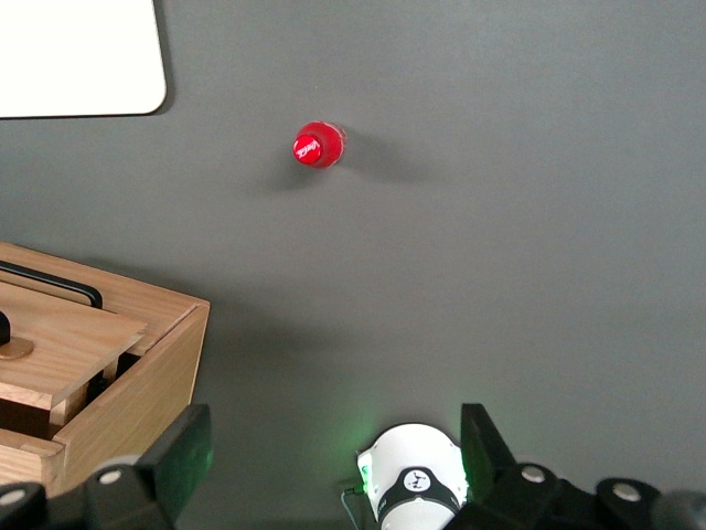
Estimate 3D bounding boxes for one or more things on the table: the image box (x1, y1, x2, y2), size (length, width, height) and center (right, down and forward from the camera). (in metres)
- red bottle: [292, 121, 346, 169], [0.049, 0.047, 0.128], [-0.034, -0.142, 0.498] m

